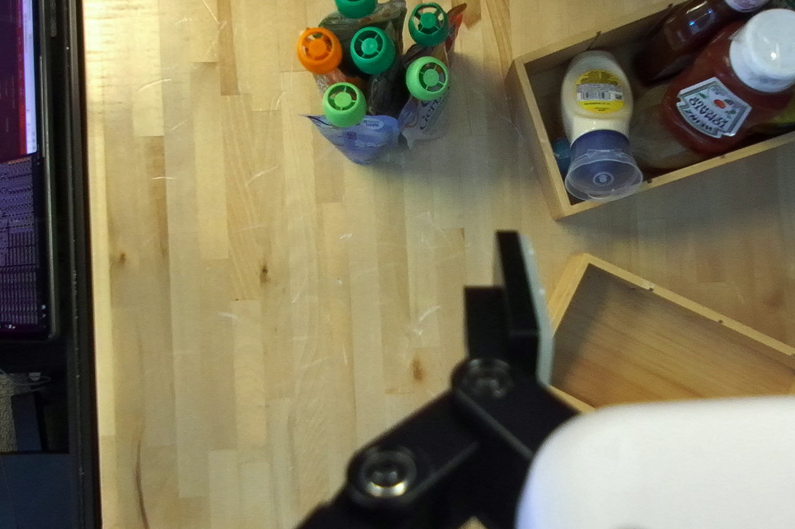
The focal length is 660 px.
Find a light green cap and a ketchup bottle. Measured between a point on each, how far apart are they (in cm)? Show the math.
Light green cap: at (343, 100), depth ≈ 49.0 cm
Ketchup bottle: at (726, 96), depth ≈ 50.0 cm
Offset across the image ≈ 28.7 cm
Depth offset = 50.0 − 49.0 = 1.0 cm
Straight-line distance = √(offset across the image² + depth offset²) = √(28.7² + 1.0²) = 28.7 cm
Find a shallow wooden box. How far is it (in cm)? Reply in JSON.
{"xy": [537, 69], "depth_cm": 60.7}
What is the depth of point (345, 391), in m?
0.631
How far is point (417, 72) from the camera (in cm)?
48.8
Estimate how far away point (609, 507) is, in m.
0.069
